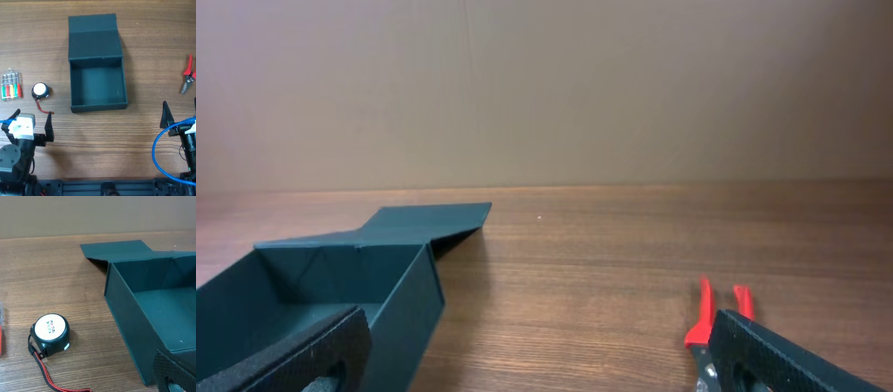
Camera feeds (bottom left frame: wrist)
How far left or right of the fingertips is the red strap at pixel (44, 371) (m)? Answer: Something like 0.035 m to the left.
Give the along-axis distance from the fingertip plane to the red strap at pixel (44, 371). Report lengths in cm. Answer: About 9.5 cm.
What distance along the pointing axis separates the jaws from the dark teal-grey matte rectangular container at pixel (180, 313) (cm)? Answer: Around 20.3 cm forward.
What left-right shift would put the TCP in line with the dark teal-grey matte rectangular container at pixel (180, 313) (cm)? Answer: 19.9 cm to the right, roughly.
